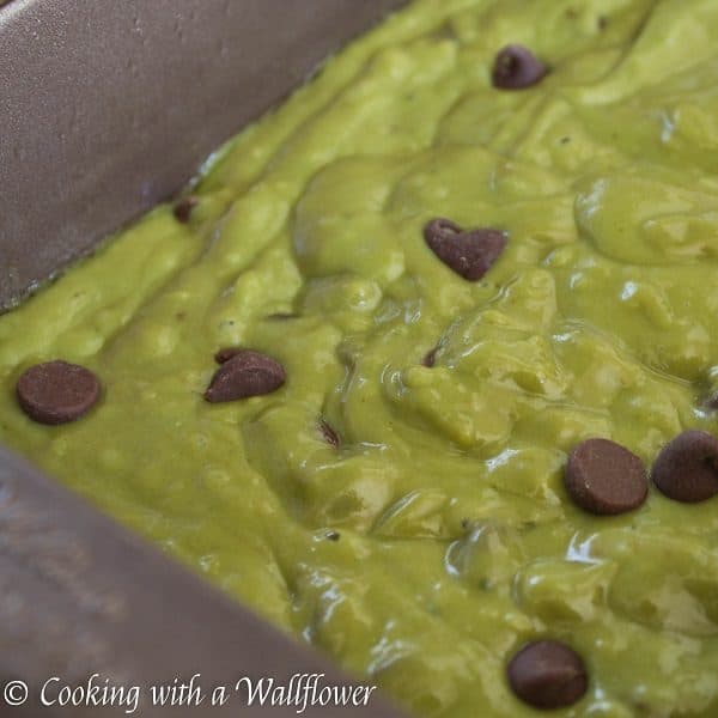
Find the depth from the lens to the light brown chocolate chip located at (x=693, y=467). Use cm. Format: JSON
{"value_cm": 24}
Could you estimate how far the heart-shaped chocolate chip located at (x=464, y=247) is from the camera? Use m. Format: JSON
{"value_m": 0.27}
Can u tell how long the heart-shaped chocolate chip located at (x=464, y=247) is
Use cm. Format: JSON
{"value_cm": 1}
